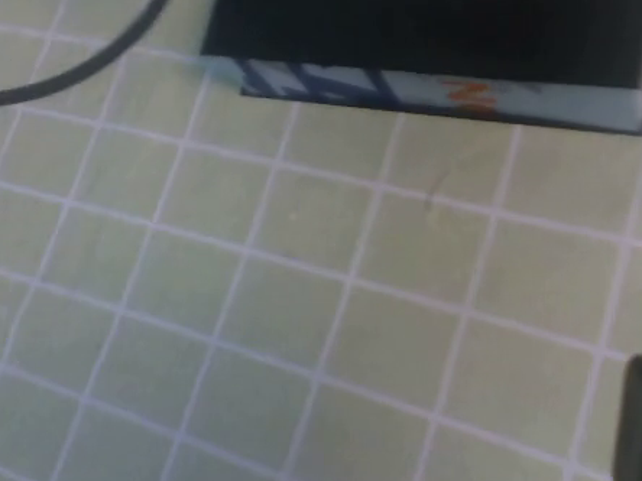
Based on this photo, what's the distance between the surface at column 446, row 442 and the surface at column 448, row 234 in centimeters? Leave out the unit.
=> 8.1
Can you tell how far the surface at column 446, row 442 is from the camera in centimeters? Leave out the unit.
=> 31.9
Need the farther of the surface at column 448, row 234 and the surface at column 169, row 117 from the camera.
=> surface at column 169, row 117
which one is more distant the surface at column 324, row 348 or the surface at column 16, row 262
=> surface at column 16, row 262
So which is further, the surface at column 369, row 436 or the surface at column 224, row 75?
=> surface at column 224, row 75
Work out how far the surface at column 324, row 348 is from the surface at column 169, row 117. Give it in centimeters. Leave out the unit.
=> 13.8
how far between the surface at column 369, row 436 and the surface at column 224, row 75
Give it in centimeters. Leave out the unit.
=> 17.9
